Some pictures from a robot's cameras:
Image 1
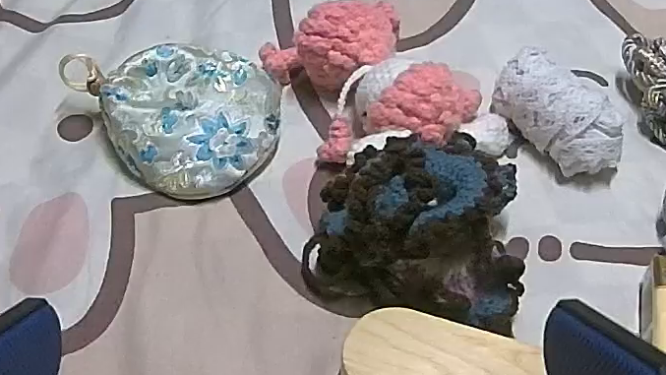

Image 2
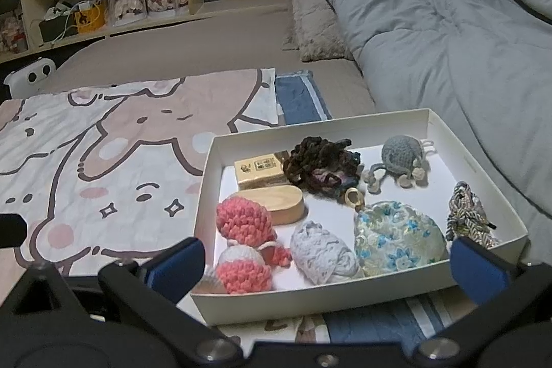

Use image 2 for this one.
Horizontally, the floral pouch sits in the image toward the right.
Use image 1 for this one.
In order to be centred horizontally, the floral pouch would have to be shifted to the right.
